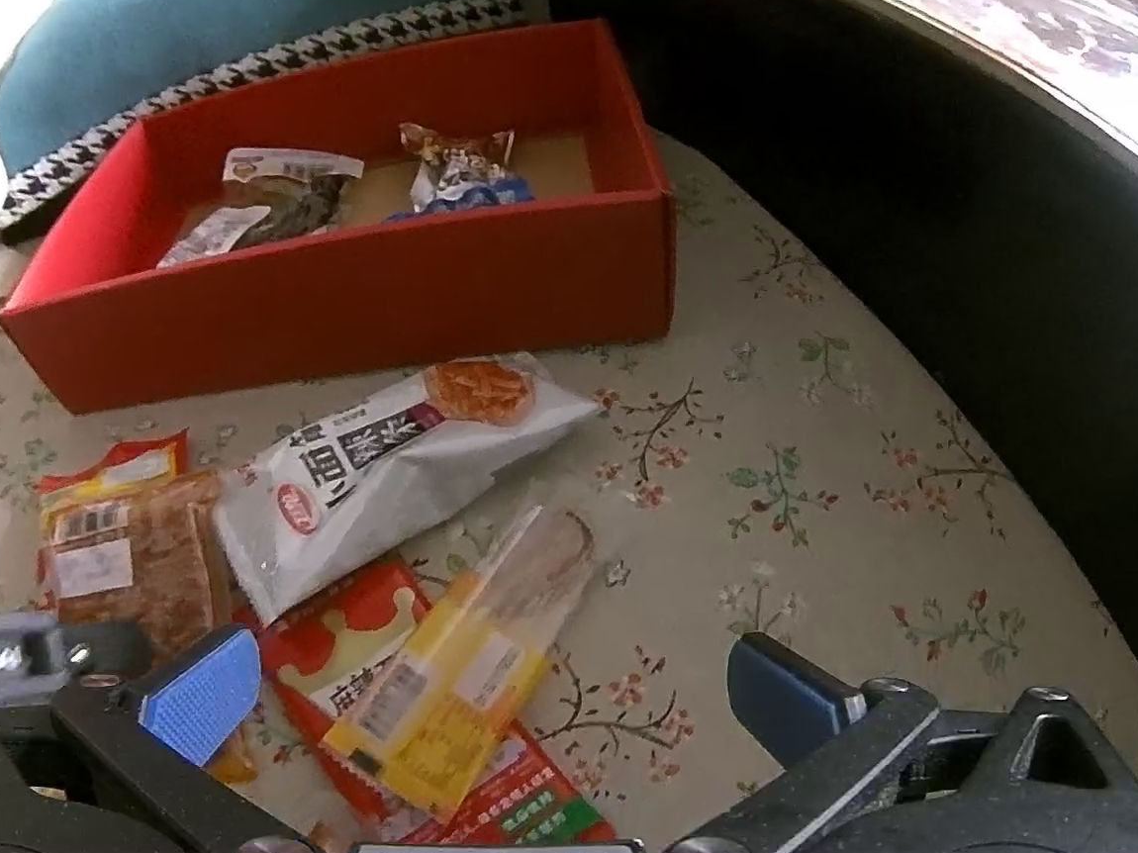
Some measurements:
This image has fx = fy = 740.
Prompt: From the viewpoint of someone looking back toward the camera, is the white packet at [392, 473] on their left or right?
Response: right

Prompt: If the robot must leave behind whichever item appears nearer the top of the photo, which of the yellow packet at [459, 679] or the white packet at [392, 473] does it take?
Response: the yellow packet

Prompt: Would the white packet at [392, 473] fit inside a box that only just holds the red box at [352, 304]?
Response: yes

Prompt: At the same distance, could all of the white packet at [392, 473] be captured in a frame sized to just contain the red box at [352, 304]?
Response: yes

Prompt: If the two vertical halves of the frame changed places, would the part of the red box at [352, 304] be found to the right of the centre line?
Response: yes

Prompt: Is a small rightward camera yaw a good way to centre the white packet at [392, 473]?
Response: no

